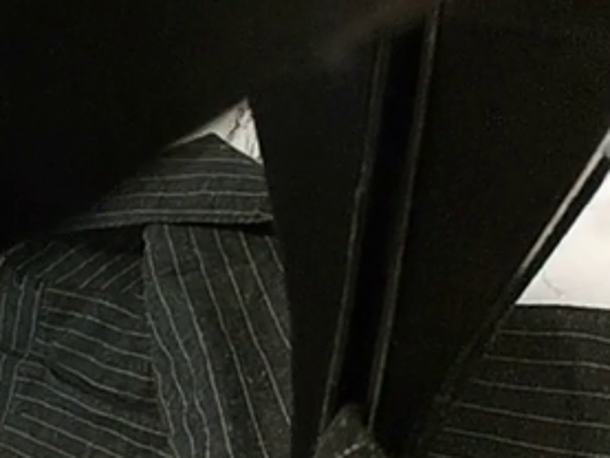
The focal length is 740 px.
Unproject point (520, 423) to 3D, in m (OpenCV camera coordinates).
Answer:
(0.090, 0.078, 0.289)

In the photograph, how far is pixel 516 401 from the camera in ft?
0.965

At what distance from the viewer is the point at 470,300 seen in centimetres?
8.1

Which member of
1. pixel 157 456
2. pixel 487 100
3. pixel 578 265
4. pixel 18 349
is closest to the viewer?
pixel 487 100

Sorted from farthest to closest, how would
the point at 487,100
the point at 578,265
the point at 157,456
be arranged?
the point at 157,456, the point at 578,265, the point at 487,100

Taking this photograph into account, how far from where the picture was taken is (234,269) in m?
0.387

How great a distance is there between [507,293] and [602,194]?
266 mm

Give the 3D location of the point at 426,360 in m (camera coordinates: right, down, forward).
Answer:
(0.014, 0.015, 0.086)

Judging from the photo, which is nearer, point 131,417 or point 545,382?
point 545,382

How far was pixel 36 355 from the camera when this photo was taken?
17.27 inches

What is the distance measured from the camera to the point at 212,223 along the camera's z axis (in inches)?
15.96

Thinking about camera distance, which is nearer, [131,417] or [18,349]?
[131,417]

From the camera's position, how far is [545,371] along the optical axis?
29.3 cm

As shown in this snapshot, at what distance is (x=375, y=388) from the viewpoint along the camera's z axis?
9.2cm

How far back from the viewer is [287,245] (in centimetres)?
9.0

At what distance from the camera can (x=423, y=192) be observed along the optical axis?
7.8cm

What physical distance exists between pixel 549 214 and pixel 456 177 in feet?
0.034

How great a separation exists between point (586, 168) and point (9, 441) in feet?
1.412

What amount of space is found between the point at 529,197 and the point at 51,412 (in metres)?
0.401

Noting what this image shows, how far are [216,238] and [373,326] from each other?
31.6 centimetres

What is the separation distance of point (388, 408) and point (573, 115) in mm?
44

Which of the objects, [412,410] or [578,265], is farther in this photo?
[578,265]

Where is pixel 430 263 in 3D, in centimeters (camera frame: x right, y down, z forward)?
(1.4, 0.4, 8.1)
